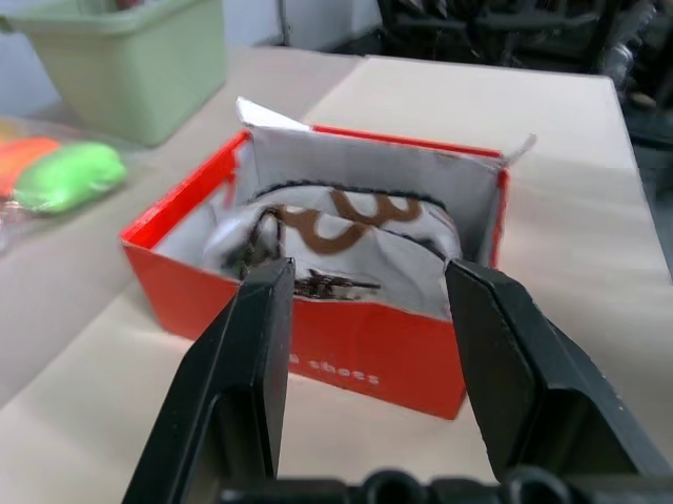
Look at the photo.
[request] Can you tell how far the shoebox near <346, 340> is from the camera? Use centimeters. Roughly is fine. Don't use digits.
[reply] twenty centimetres
[request] What distance is there between point <359, 228> and the shoebox near <346, 340>? Use centimeters. Roughly is fine. Don't use digits.
[reply] seven centimetres
[request] Given point <359, 228> and point <634, 180>, return the one closer to the camera.
[reply] point <359, 228>
[request] Tell which is farther away: point <157, 102> or point <17, 175>.
[reply] point <157, 102>
[request] Is the separation between point <64, 443> and the camera under 30 centimetres?
[reply] yes
[request] please estimate depth for point <117, 217>
Use centimeters. Roughly is fine. Don't use digits.
[reply] thirty-seven centimetres
[request] Quick check: how far is point <634, 180> from point <117, 217>? Use centimeters. Roughly is fine. Don't use digits.
[reply] forty-eight centimetres
